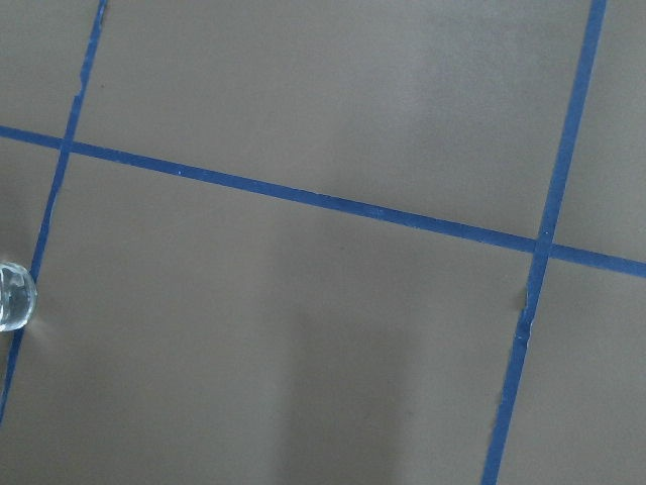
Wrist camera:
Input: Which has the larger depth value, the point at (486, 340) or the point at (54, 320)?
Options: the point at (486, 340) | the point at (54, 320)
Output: the point at (54, 320)
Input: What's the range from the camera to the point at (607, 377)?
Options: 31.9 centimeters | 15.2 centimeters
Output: 31.9 centimeters
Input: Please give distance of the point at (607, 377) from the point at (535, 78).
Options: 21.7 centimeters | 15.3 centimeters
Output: 21.7 centimeters
